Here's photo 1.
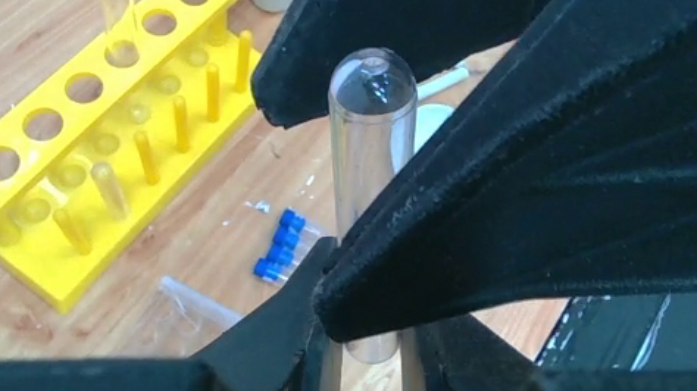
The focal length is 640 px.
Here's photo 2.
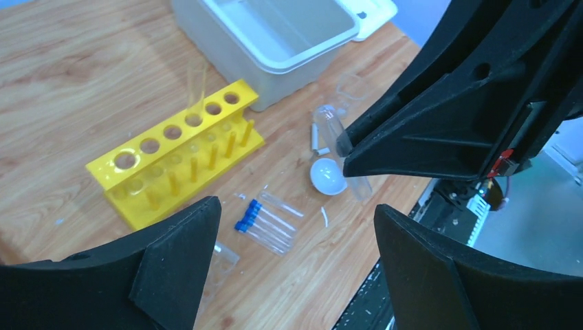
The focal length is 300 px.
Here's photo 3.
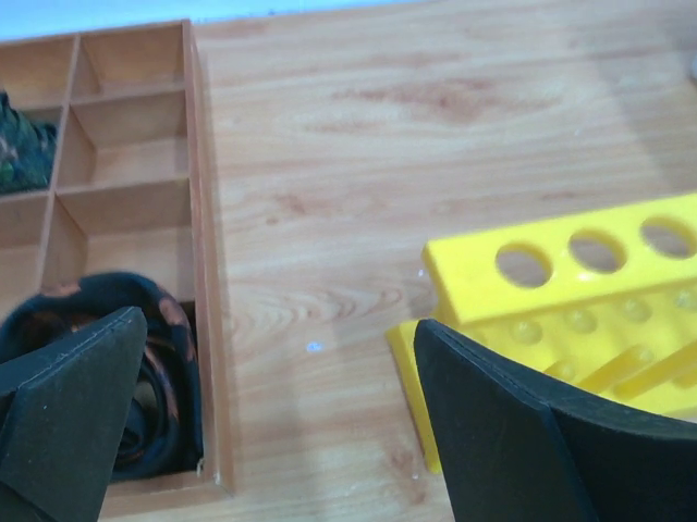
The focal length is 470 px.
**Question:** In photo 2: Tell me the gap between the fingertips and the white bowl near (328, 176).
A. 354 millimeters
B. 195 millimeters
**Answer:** A

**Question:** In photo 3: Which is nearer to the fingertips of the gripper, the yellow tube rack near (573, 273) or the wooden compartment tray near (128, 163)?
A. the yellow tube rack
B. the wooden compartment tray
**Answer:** A

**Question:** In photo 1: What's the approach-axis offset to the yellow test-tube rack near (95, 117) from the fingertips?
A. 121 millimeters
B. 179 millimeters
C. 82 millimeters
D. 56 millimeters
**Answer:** B

